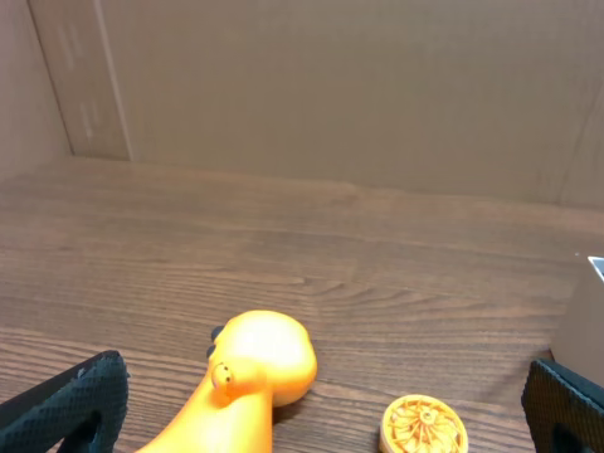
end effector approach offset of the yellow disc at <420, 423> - 0.101 metres
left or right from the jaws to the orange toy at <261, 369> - left
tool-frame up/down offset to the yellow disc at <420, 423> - down by 0.145 metres
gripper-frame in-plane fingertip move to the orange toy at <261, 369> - left by 0.038 metres, down by 0.103 metres
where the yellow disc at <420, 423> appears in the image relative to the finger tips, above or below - below
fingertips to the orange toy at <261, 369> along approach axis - 0.103 metres
